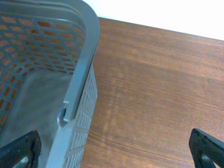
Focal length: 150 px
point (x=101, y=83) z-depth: 48.1 cm
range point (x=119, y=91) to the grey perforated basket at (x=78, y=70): 29.2 cm
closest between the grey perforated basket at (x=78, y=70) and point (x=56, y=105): the grey perforated basket at (x=78, y=70)
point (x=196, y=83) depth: 44.8 cm
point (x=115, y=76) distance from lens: 48.3 cm
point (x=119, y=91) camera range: 46.5 cm
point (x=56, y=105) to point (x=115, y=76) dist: 19.8 cm
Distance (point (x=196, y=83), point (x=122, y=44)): 27.0 cm
